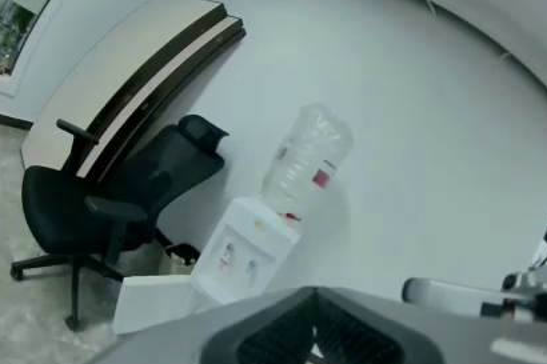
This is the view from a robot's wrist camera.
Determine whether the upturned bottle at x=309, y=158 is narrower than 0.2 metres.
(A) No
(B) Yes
A

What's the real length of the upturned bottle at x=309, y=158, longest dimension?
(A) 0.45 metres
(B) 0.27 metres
A

